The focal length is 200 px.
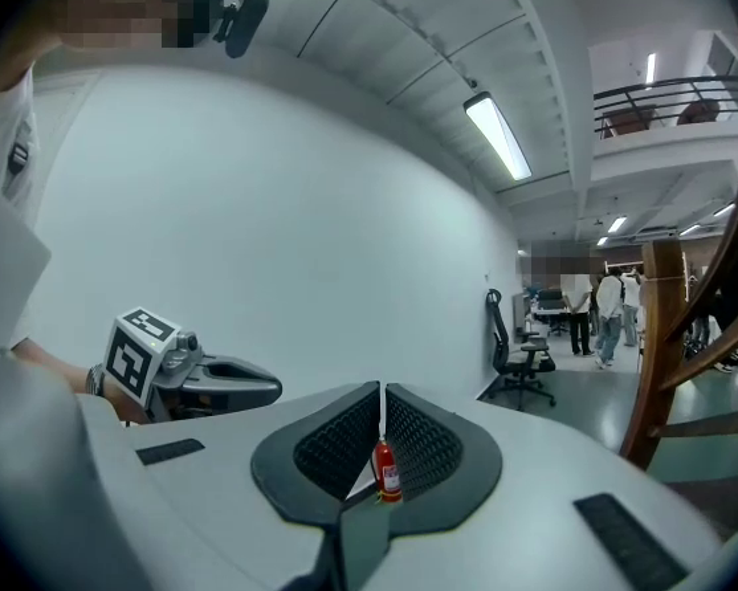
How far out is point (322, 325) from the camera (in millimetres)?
829

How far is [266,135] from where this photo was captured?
2.217 ft

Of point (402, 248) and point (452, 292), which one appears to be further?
point (452, 292)

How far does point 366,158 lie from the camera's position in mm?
1006

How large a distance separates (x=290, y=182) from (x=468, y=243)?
5.179 ft

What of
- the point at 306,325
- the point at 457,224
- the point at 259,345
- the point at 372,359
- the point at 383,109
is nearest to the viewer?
the point at 259,345

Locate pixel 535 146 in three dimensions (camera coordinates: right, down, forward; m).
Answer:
(1.738, -1.569, 1.380)

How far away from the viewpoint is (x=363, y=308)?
0.961 metres

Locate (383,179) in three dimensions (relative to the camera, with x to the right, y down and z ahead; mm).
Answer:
(79, -687, 1078)

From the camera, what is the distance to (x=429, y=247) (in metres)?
1.316

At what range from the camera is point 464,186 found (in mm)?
1773

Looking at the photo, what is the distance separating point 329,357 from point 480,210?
7.323 feet

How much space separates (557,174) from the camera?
68.70 inches

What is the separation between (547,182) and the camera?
1.896 meters

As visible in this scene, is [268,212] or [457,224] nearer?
[268,212]

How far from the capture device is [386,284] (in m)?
1.053

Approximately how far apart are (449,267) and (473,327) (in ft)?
2.138

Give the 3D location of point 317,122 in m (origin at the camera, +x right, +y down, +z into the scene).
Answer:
(-0.282, -0.880, 0.817)

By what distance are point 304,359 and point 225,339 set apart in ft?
0.987

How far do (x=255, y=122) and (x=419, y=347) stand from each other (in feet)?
4.758

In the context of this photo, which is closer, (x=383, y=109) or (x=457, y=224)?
(x=383, y=109)

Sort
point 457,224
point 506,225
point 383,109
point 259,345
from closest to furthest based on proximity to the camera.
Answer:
point 259,345 < point 383,109 < point 457,224 < point 506,225

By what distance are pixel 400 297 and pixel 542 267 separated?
5.699m
